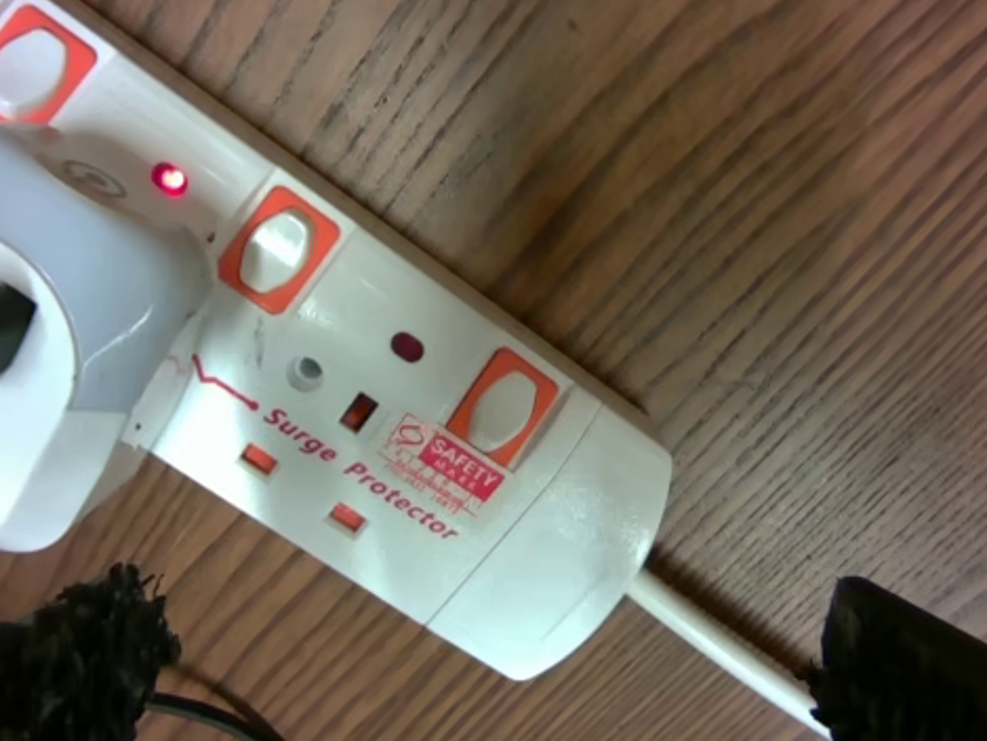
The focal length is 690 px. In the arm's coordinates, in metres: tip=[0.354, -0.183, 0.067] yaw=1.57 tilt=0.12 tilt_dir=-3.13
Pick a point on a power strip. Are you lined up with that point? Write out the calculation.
Power strip: at (398, 428)
Where the gripper would land: (498, 459)
Offset right in the picture ≈ -0.020 m
Offset up in the picture ≈ 0.007 m
Picture right, in the arm's axes = (cos(yaw), sin(yaw)) = (cos(1.57), sin(1.57)) = (0.001, 1.000)
Picture up, in the arm's axes = (-sin(yaw), cos(yaw)) = (-1.000, 0.001)
Move = offset right × picture right + offset up × picture up = -0.020 × (0.001, 1.000) + 0.007 × (-1.000, 0.001) = (-0.007, -0.020) m
New position = tip + move = (0.354, -0.183) + (-0.007, -0.020) = (0.347, -0.203) m
Length of the move = √((-0.007)² + (-0.020)²) = 0.021 m
Lined up (within 0.02 m)? 0.021 ≥ 0.02, so no
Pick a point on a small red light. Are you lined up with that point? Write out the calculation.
Small red light: at (169, 175)
Where the gripper would land: (498, 459)
Offset right in the picture ≈ -0.062 m
Offset up in the picture ≈ 0.056 m
Picture right, in the arm's axes = (cos(yaw), sin(yaw)) = (cos(1.57), sin(1.57)) = (0.001, 1.000)
Picture up, in the arm's axes = (-sin(yaw), cos(yaw)) = (-1.000, 0.001)
Move = offset right × picture right + offset up × picture up = -0.062 × (0.001, 1.000) + 0.056 × (-1.000, 0.001) = (-0.056, -0.062) m
New position = tip + move = (0.354, -0.183) + (-0.056, -0.062) = (0.298, -0.245) m
Length of the move = √((-0.056)² + (-0.062)²) = 0.084 m
Lined up (within 0.02 m)? 0.084 ≥ 0.02, so no
